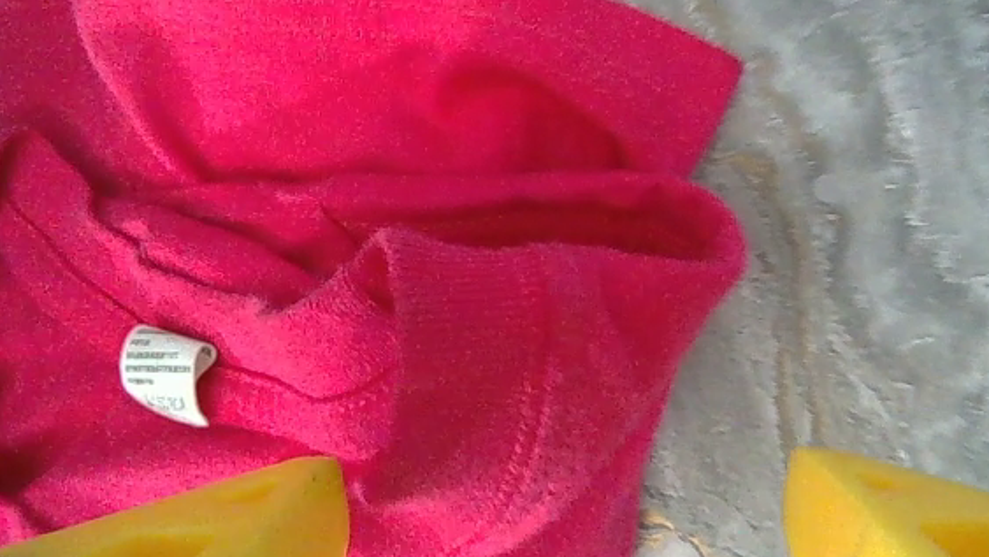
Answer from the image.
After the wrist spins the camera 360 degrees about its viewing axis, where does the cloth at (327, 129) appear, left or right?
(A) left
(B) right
A
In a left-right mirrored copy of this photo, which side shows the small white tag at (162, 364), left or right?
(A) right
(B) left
A
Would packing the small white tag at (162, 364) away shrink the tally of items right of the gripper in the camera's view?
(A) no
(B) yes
A
